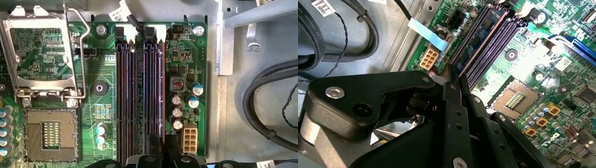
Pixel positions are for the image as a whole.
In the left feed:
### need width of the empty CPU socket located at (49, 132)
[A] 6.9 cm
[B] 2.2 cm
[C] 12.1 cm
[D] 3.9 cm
D

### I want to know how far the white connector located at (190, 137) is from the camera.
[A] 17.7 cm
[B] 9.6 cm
A

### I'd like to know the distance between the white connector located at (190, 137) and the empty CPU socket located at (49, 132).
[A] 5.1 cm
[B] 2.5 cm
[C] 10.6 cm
C

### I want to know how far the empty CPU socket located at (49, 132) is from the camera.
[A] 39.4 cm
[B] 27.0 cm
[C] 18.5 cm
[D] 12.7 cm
C

